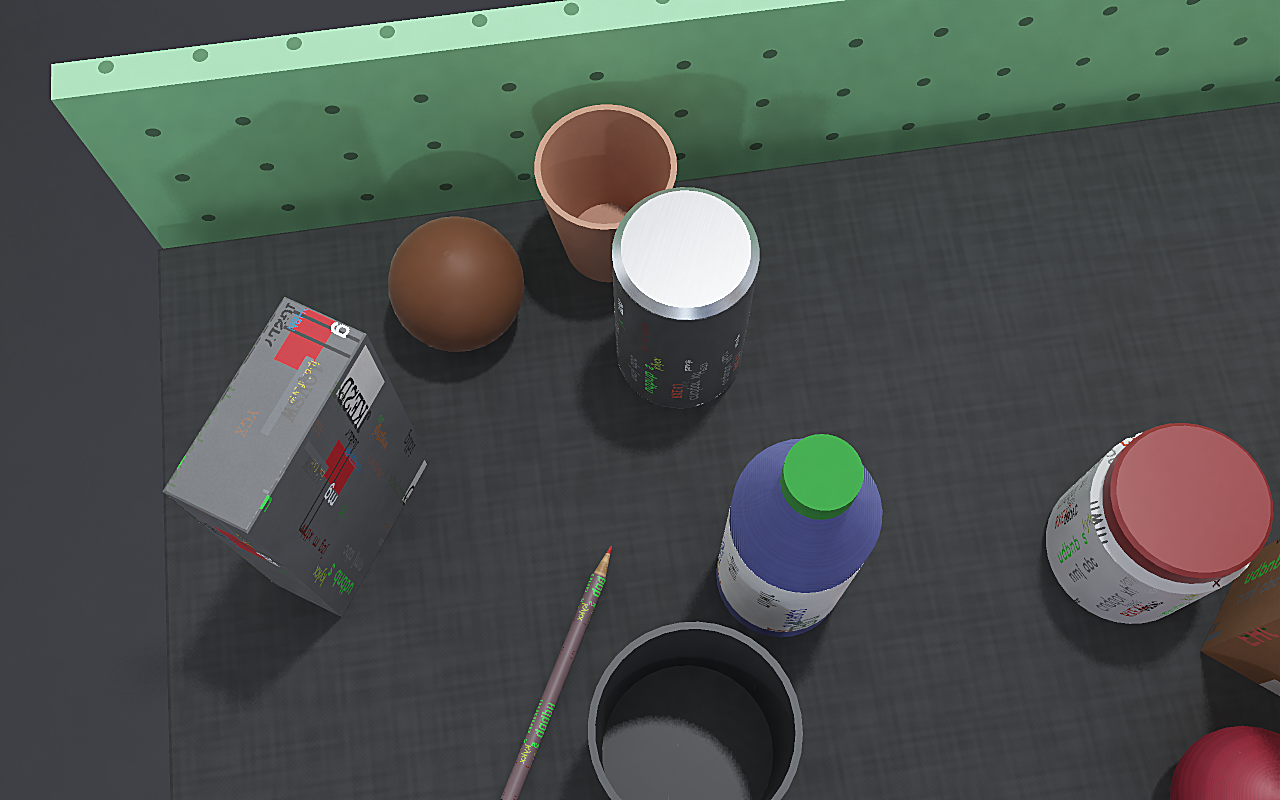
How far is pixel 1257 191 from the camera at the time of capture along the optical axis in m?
0.73

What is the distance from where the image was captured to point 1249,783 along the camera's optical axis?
0.56 m

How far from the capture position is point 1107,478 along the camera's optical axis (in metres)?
0.58

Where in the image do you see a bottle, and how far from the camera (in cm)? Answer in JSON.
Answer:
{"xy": [796, 534], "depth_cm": 51.4}

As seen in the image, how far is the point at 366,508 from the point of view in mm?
614

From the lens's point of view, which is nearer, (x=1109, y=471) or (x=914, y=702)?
(x=1109, y=471)

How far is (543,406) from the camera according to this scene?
0.69 m

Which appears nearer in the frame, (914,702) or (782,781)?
(782,781)

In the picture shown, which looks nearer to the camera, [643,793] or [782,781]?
[782,781]

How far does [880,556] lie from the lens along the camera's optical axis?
65.9 cm

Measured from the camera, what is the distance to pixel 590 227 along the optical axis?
63.3 cm

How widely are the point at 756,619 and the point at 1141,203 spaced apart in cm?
32.6

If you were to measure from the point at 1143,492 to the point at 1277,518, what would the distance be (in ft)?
0.47

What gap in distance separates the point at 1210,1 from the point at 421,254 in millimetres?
430

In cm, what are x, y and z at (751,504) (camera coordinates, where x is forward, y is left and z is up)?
(52.9, -4.5, -4.2)

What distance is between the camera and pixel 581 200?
71.3cm

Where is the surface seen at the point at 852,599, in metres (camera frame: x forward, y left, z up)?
(0.652, -0.105, -0.099)

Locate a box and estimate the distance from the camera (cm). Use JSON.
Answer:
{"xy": [304, 458], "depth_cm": 51.6}

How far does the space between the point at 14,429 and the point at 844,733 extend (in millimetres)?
1352
